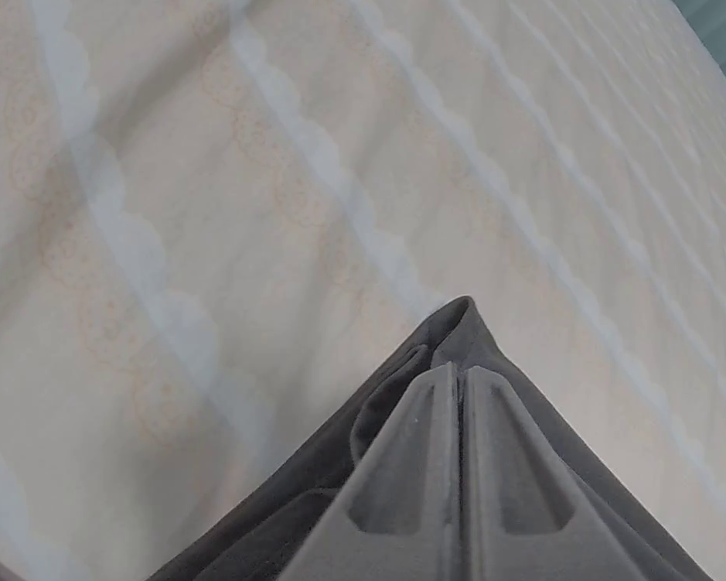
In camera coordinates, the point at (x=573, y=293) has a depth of 19.6 cm.
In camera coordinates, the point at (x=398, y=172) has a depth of 17.0 cm.
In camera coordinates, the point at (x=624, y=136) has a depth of 26.7 cm.
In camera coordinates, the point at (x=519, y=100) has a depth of 21.9 cm.
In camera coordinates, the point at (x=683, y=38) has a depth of 55.8 cm.
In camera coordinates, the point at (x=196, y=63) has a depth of 14.1 cm.
